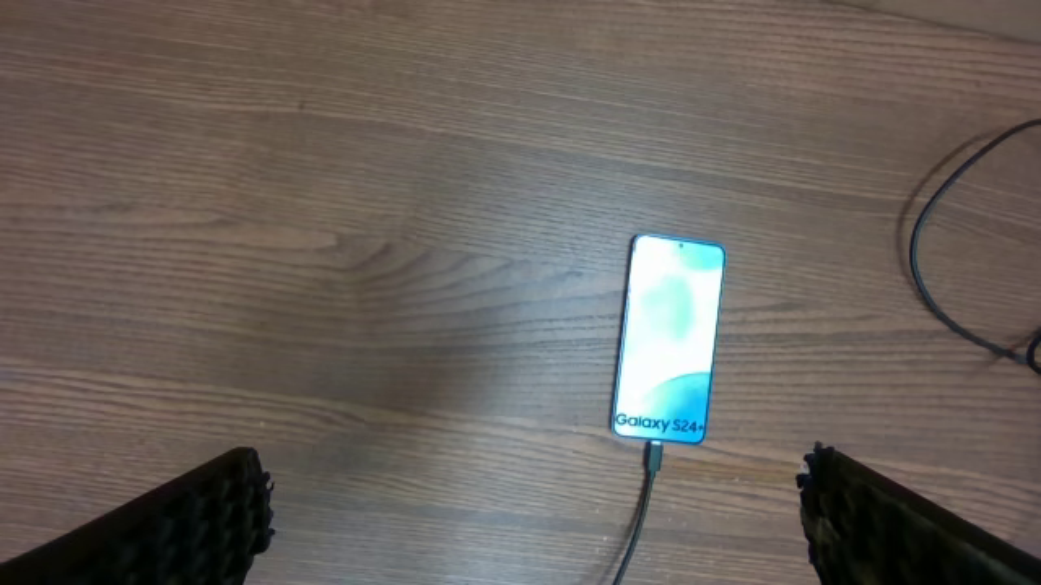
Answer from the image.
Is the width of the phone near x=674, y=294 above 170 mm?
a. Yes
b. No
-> b
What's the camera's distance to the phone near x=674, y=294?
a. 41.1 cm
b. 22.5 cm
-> a
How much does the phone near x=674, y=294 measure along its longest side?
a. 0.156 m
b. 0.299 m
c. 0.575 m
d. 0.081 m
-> a
